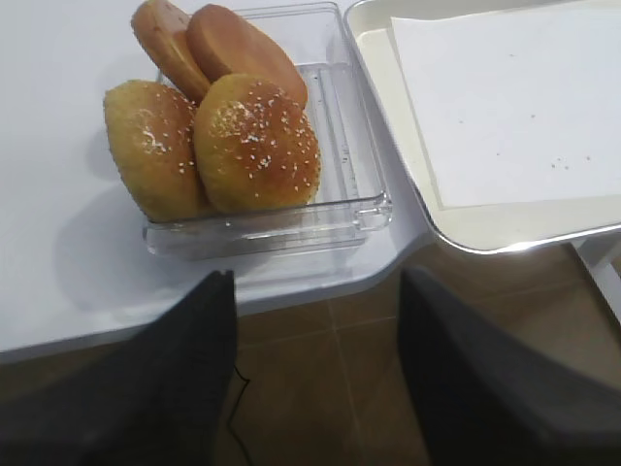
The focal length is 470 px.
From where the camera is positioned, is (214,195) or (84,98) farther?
(84,98)

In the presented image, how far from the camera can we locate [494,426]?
62 mm

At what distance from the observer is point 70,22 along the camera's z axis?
0.45 m

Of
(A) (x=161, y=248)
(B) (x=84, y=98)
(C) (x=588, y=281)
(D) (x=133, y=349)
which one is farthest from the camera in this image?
(C) (x=588, y=281)

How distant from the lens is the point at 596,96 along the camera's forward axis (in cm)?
37.3

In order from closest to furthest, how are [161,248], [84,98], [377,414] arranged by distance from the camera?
[161,248], [84,98], [377,414]

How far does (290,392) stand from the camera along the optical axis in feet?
3.38

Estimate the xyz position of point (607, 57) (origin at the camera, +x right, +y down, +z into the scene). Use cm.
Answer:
(24.7, -12.7, 39.9)

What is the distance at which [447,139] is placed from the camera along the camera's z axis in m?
0.35

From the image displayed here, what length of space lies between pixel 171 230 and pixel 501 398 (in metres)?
0.22

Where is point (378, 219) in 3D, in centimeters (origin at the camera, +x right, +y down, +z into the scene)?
(3.7, 0.5, 26.5)

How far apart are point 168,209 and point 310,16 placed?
274 millimetres

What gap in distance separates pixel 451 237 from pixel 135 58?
0.30 meters

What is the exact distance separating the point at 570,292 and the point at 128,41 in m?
1.07

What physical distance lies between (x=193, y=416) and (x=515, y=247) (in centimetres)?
25.2

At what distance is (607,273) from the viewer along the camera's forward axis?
108.1 centimetres

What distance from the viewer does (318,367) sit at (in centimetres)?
105.6

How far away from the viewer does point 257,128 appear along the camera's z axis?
263mm

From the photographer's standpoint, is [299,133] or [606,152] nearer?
[299,133]

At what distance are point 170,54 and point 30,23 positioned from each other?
0.25m

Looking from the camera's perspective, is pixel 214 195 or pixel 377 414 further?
pixel 377 414

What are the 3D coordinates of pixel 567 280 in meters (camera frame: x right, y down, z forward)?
(0.598, 0.162, 1.122)

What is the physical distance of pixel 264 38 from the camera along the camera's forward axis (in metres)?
0.36
